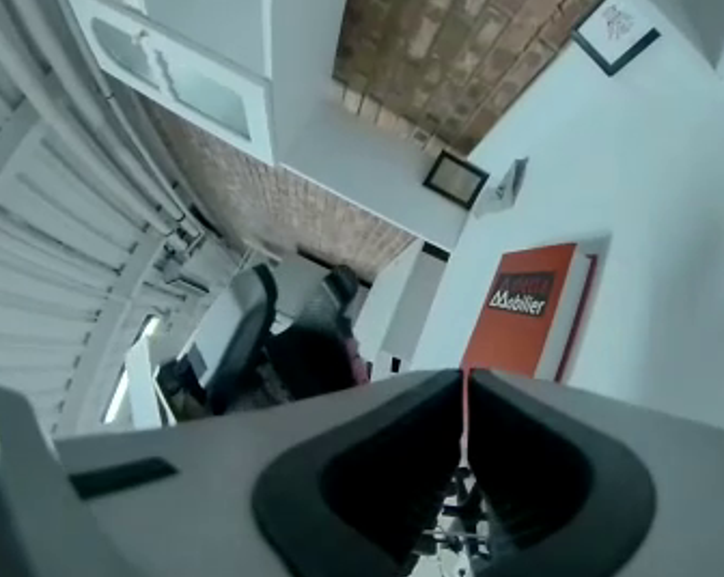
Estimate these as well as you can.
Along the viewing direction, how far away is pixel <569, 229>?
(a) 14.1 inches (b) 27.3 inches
(a)
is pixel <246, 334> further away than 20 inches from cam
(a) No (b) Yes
(a)
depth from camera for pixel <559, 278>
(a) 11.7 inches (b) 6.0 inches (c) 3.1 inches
(a)
